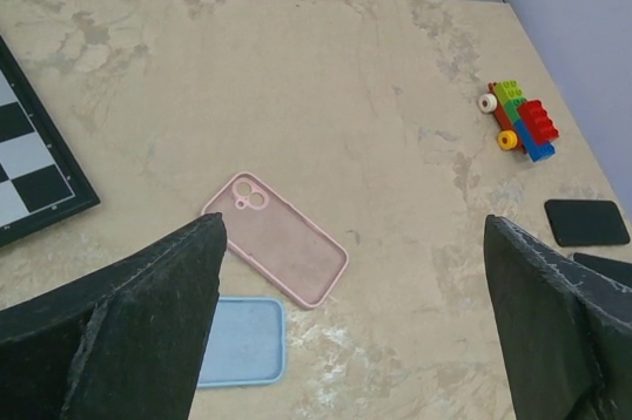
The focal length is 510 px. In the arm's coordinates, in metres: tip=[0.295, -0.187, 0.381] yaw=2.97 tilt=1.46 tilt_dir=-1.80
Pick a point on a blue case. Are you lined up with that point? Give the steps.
Blue case: at (247, 340)
Where the gripper would land if it went straight down: (185, 396)
Offset right in the picture ≈ 0.044 m
Offset up in the picture ≈ 0.048 m
Picture right, in the arm's axes = (cos(yaw), sin(yaw)) = (cos(2.97), sin(2.97)) = (-0.985, 0.171)
Picture up, in the arm's axes = (-sin(yaw), cos(yaw)) = (-0.171, -0.985)
Move = offset right · picture right + offset up · picture up = 0.044 · (-0.985, 0.171) + 0.048 · (-0.171, -0.985) = (-0.052, -0.040) m
Goal = tip + move = (0.295, -0.187) + (-0.052, -0.040) = (0.243, -0.227) m
Length of the move = √((-0.052)² + (-0.040)²) = 0.066 m
Lined up (within 0.02 m)? 0.066 ≥ 0.02, so no
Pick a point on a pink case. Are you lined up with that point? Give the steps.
Pink case: at (278, 241)
Where the gripper would land if it went straight down: (185, 396)
Offset right in the picture ≈ 0.062 m
Offset up in the picture ≈ 0.150 m
Picture right, in the arm's axes = (cos(yaw), sin(yaw)) = (cos(2.97), sin(2.97)) = (-0.985, 0.171)
Picture up, in the arm's axes = (-sin(yaw), cos(yaw)) = (-0.171, -0.985)
Move = offset right · picture right + offset up · picture up = 0.062 · (-0.985, 0.171) + 0.150 · (-0.171, -0.985) = (-0.087, -0.137) m
Goal = tip + move = (0.295, -0.187) + (-0.087, -0.137) = (0.208, -0.324) m
Length of the move = √((-0.087)² + (-0.137)²) = 0.162 m
Lined up (within 0.02 m)? 0.162 ≥ 0.02, so no
